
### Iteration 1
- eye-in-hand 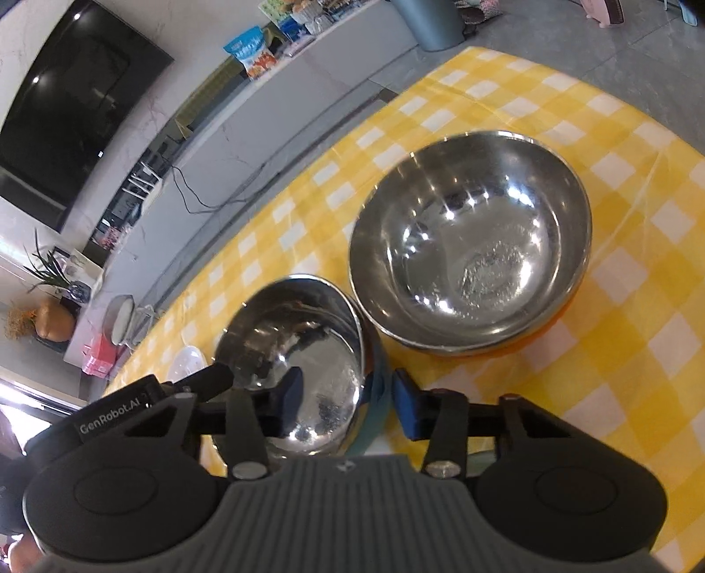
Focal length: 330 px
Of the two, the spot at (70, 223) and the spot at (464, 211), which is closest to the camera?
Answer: The spot at (464, 211).
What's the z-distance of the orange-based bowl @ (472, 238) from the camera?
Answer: About 0.175 m.
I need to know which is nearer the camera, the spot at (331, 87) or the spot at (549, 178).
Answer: The spot at (549, 178).
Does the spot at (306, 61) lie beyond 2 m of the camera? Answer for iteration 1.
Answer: No.
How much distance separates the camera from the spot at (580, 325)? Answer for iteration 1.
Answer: About 0.157 m.

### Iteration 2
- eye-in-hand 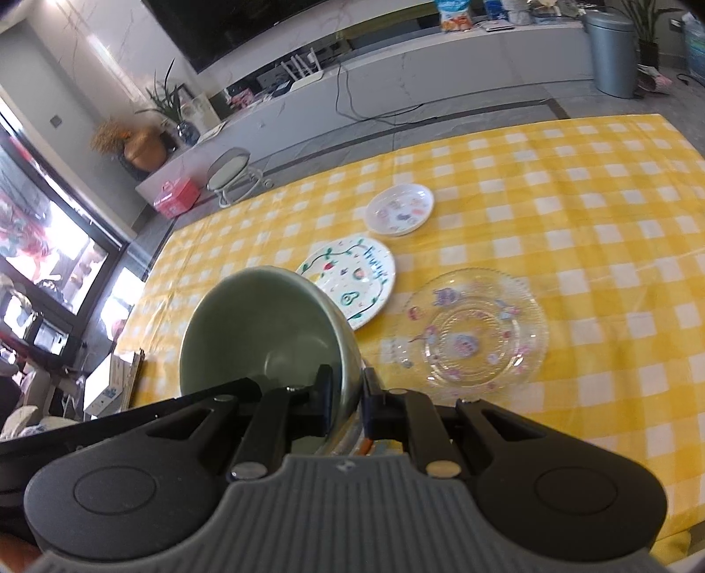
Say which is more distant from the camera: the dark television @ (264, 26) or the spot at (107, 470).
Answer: The dark television @ (264, 26).
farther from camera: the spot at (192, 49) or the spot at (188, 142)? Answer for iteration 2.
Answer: The spot at (188, 142).

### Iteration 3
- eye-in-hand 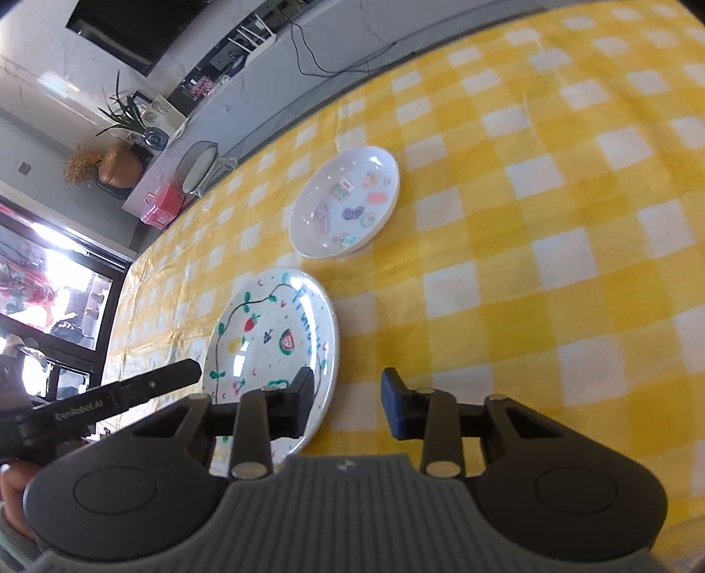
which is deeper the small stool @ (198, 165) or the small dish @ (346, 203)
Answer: The small stool.
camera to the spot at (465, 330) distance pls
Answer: About 0.157 m.
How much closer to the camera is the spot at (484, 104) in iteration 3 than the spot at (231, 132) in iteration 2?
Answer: 1.541 m.
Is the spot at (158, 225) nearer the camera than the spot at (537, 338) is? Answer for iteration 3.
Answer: No.
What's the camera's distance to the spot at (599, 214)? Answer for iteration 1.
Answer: About 0.170 m.
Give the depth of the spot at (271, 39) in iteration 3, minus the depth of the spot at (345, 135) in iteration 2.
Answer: -0.411 m.
